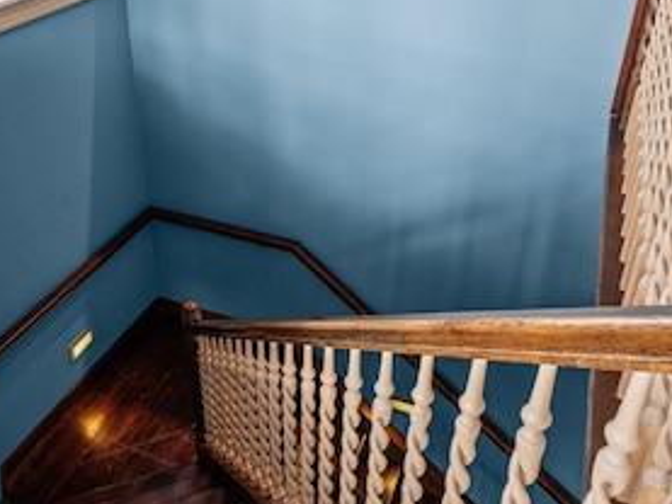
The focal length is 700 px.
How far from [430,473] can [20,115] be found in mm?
2798

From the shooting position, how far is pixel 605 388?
1.65m

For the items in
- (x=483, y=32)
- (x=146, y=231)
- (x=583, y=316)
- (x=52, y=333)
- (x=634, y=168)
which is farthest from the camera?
(x=146, y=231)

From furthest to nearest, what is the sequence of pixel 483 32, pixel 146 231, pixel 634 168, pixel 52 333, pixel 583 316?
pixel 146 231, pixel 52 333, pixel 483 32, pixel 634 168, pixel 583 316

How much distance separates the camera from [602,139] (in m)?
2.80

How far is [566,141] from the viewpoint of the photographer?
2906 millimetres

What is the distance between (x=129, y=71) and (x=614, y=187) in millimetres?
2505

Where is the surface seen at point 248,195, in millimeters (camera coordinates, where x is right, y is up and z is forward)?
(-511, 342, 3982)

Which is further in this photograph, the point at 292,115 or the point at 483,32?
the point at 292,115

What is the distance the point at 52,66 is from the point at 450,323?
2.61 meters

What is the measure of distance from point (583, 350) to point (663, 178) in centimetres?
109

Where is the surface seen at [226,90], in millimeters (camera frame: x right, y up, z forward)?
(-584, 864, 3594)

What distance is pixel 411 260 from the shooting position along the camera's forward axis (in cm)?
365

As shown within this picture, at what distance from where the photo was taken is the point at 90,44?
3.26m

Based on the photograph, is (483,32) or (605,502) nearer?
(605,502)

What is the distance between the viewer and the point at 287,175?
3.79m

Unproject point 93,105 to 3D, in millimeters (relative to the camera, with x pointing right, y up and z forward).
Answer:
(-1238, 752, 3408)

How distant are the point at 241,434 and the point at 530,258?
1.49 metres

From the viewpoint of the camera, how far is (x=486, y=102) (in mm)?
3004

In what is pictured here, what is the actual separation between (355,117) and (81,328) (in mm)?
1871

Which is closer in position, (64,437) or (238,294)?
(64,437)

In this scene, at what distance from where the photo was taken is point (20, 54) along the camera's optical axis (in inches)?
109

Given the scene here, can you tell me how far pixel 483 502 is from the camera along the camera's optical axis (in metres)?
3.87
